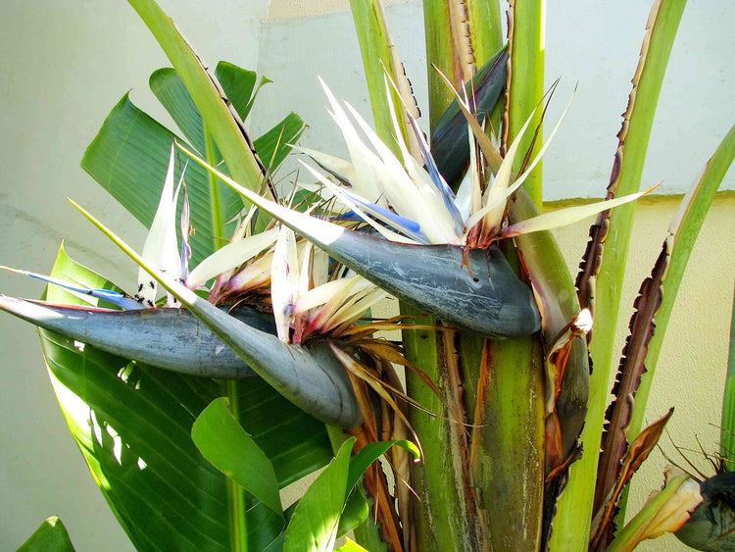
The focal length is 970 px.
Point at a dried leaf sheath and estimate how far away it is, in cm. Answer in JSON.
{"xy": [629, 377], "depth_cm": 93.7}
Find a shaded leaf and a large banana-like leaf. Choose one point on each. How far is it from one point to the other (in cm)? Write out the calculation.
Shaded leaf: at (235, 453), depth: about 82.9 cm
Large banana-like leaf: at (150, 144), depth: about 123.5 cm
Gap across the image: about 35.7 cm
Depth gap = 123.5 - 82.9 = 40.6 cm
Total distance = sqrt(gap across the image^2 + depth gap^2) = sqrt(35.7^2 + 40.6^2) = 54.1 cm
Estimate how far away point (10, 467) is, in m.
1.530
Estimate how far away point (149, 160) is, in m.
1.222
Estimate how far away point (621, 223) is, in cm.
91.1
